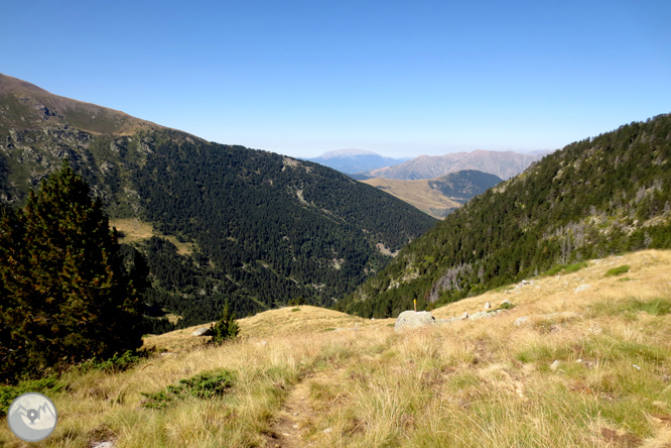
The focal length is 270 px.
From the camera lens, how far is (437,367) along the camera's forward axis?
5930mm

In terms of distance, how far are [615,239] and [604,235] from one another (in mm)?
5462

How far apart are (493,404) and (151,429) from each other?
191 inches

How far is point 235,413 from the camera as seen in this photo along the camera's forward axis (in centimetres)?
443

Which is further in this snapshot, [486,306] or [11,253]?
[486,306]

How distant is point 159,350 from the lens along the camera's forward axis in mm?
18891

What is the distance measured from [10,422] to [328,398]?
4134 millimetres

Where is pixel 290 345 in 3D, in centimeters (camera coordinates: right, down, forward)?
(-141, 382, 858)

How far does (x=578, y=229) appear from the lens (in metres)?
72.8

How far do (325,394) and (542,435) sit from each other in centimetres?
347

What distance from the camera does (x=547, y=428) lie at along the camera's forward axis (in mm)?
3055

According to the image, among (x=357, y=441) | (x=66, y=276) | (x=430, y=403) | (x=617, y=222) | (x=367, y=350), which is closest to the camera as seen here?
(x=357, y=441)

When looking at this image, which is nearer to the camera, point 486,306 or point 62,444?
point 62,444

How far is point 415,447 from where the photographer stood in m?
3.19

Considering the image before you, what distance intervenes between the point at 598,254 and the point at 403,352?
71669 millimetres

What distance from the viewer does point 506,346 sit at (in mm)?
6566

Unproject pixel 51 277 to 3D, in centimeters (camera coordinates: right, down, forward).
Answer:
(-1384, 263, 1330)

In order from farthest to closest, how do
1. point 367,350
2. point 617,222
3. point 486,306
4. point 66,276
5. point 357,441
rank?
1. point 617,222
2. point 486,306
3. point 66,276
4. point 367,350
5. point 357,441

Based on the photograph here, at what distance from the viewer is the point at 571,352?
18.4 feet

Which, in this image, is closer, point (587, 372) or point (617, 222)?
point (587, 372)

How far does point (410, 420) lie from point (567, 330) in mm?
5644

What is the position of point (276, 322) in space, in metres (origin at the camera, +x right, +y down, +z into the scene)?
(-8.21, 13.68, 37.97)

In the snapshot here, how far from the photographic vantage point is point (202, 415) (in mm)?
4156
